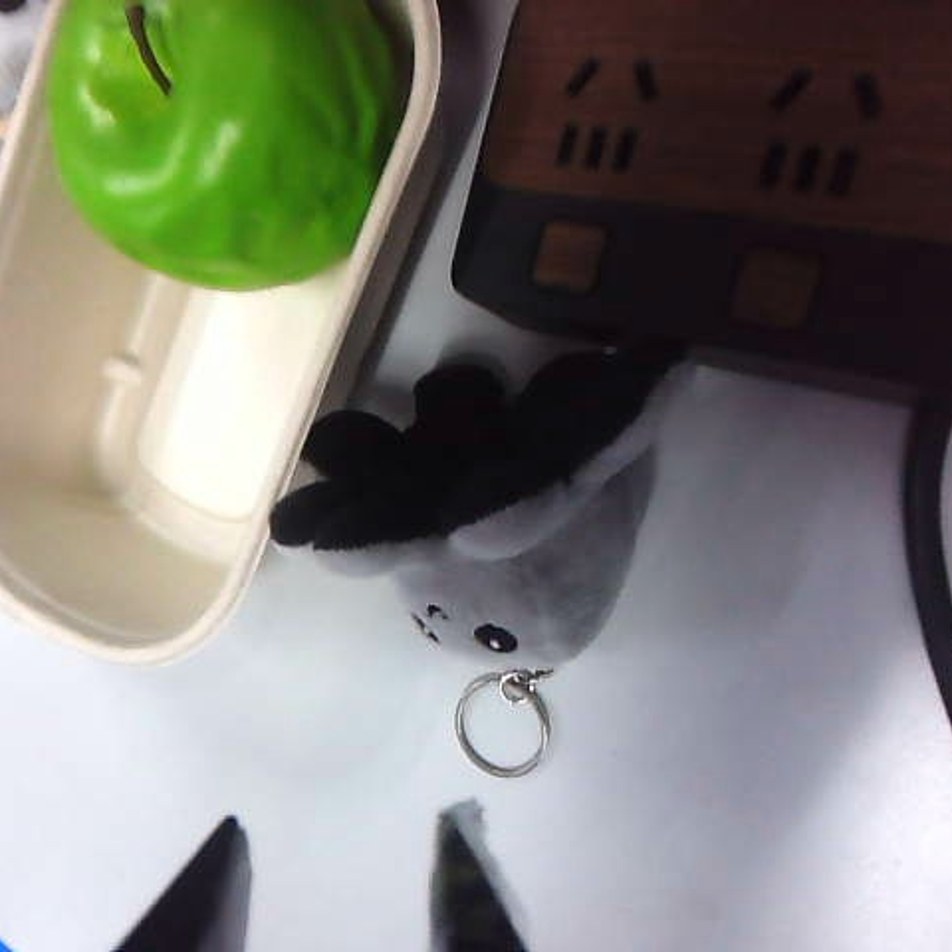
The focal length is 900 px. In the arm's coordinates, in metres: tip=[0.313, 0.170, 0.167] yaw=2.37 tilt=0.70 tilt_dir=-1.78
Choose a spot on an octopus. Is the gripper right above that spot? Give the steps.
Octopus: at (540, 556)
Where the gripper would land: (621, 642)
Offset right in the image: about -0.003 m
Offset up in the image: about 0.023 m
Image right, in the arm's axes = (cos(yaw), sin(yaw)) = (cos(2.37), sin(2.37)) = (-0.717, 0.697)
Image up, in the arm's axes = (-sin(yaw), cos(yaw)) = (-0.697, -0.717)
Move = offset right * image right + offset up * image up = -0.003 * (-0.717, 0.697) + 0.023 * (-0.697, -0.717) = (-0.014, -0.019) m
Goal = tip + move = (0.313, 0.170) + (-0.014, -0.019) = (0.299, 0.151) m
Distance to move = sqrt((-0.014)^2 + (-0.019)^2) = 0.024 m
Lined up (within 0.02 m)? 0.024 >= 0.02, so no
